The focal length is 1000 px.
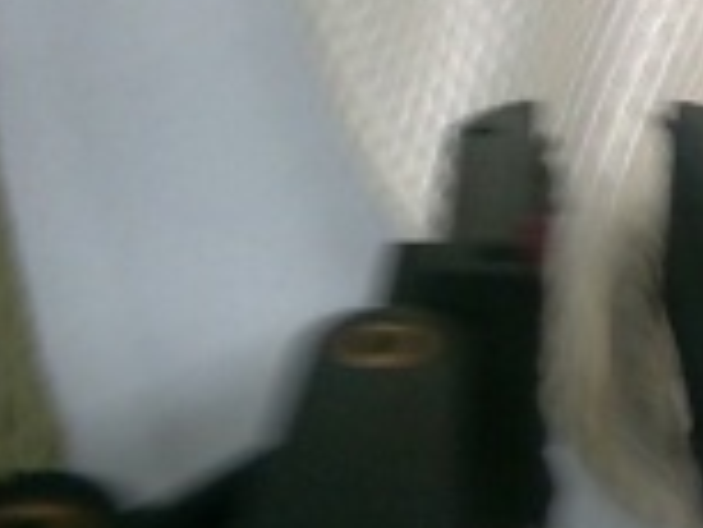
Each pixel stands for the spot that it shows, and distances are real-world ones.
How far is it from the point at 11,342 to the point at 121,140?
0.198ft

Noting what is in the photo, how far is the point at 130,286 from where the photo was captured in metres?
0.235

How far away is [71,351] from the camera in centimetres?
23.1

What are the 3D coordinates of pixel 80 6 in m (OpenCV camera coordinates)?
(-0.072, -0.070, 0.276)

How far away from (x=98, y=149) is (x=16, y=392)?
0.070 metres

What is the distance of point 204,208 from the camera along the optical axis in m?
0.241

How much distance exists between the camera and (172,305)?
0.232 meters

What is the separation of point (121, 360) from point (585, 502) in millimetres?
103

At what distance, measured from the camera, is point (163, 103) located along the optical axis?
25.7 centimetres

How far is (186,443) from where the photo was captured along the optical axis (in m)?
0.217

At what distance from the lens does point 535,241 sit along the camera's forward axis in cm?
8.2

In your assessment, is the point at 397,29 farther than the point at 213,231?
No

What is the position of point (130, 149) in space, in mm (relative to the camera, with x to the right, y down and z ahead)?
(-52, -29, 252)

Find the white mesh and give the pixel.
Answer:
(617,20)

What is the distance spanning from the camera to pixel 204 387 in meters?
0.222

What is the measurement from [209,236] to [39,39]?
3.15 inches

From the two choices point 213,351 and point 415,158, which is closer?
point 415,158
